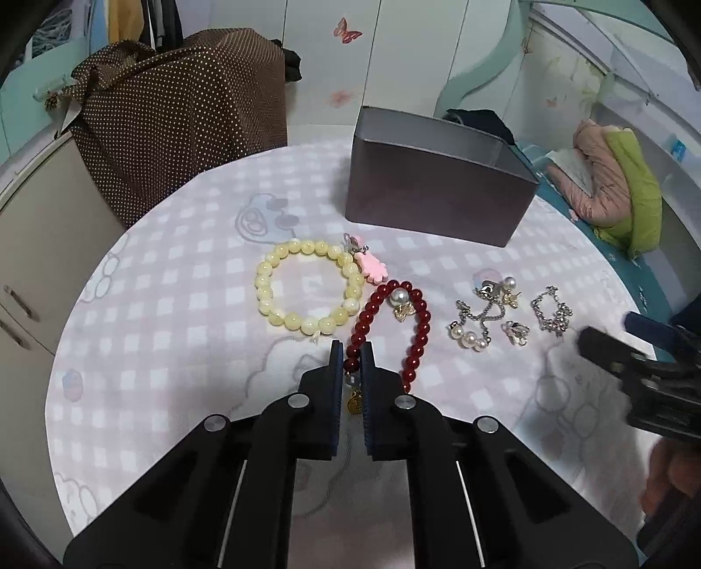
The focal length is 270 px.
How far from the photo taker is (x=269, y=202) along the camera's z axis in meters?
0.209

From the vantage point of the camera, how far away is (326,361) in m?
0.133

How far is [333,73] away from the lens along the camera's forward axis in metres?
0.951

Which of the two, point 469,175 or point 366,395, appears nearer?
point 366,395

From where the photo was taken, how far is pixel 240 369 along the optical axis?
12.4 centimetres

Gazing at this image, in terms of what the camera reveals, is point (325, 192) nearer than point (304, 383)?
No

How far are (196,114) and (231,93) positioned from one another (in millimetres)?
91

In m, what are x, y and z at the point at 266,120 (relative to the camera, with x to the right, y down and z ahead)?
(-0.244, -0.464, 0.645)

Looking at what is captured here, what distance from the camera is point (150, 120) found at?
39.0 centimetres

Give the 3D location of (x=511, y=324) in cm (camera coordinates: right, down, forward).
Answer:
(10.8, 2.8, 15.7)

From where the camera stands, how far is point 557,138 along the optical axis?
3.809 ft

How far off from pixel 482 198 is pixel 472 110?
4.119ft

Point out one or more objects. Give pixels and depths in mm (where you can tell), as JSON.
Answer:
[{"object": "table", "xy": [175, 306], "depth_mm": 141}, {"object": "yellow bead bracelet", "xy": [309, 284]}, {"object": "open grey box", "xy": [433, 201], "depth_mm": 180}, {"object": "red bead bracelet", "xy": [385, 324]}, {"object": "pearl chain", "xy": [475, 326]}, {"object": "pink charm", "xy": [372, 267], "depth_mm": 167}]

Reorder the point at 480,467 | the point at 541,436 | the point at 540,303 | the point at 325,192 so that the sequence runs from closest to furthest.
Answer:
1. the point at 480,467
2. the point at 541,436
3. the point at 540,303
4. the point at 325,192

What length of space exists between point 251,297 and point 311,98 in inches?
49.16

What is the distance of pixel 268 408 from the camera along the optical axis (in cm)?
7.4

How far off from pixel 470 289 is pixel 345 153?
0.663 feet

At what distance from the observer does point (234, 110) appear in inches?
16.64
